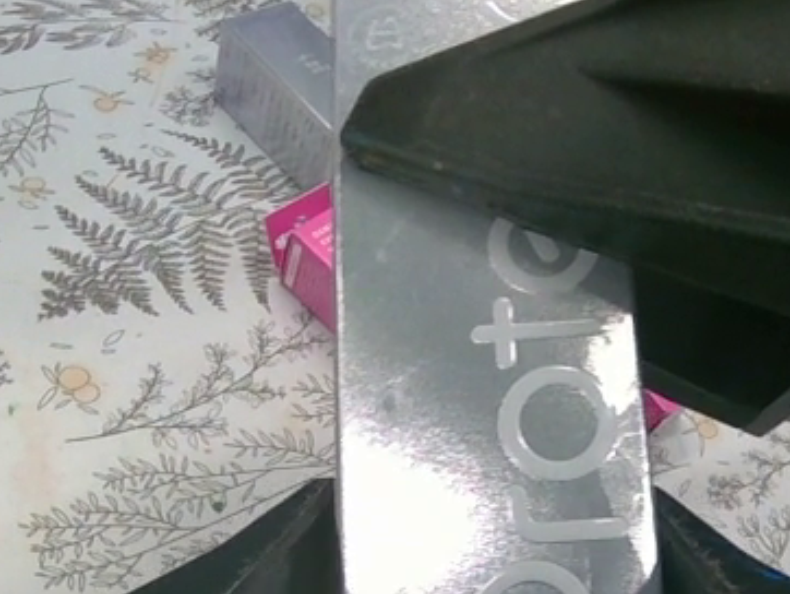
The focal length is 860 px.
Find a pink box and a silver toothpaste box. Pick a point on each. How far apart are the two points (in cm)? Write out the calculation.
Pink box: at (300, 228), depth ≈ 33.2 cm
Silver toothpaste box: at (276, 55), depth ≈ 35.9 cm
Difference in the image plane ≈ 8.0 cm
Depth difference = 35.9 − 33.2 = 2.7 cm
Distance = √(difference in the image plane² + depth difference²) = √(8.0² + 2.7²) = 8.4 cm
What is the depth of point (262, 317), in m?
0.343
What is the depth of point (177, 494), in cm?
29.4
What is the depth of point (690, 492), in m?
0.376
